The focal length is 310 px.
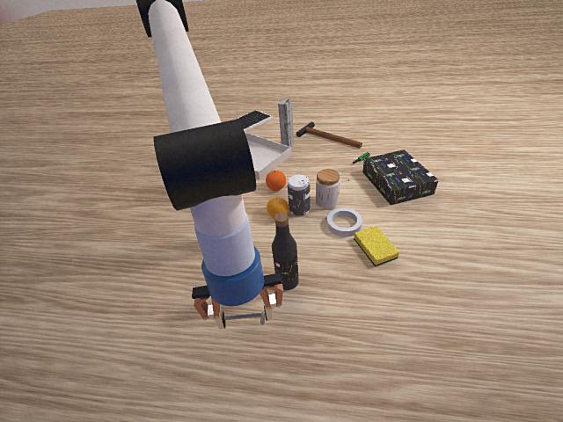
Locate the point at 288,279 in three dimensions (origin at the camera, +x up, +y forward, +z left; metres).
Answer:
(-0.169, 0.778, -0.016)

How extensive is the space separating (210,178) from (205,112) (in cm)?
8.9

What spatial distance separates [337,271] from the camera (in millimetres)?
843

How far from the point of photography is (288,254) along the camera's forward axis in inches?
28.27

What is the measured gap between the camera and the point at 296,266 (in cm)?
77.2

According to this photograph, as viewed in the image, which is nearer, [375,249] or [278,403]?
[278,403]

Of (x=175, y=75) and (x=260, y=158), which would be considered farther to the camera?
(x=260, y=158)

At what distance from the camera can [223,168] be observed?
0.938 ft

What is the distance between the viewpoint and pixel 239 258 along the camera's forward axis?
35.7 cm

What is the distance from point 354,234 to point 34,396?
845mm

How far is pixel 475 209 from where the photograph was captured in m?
0.98

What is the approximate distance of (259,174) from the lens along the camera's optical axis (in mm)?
1163

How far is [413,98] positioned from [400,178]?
815mm

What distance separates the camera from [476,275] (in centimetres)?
80.2

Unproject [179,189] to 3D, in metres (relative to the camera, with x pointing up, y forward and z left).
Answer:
(0.019, 0.283, 0.091)

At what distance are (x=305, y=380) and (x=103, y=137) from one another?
146.2cm

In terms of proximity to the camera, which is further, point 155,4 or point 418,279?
point 418,279
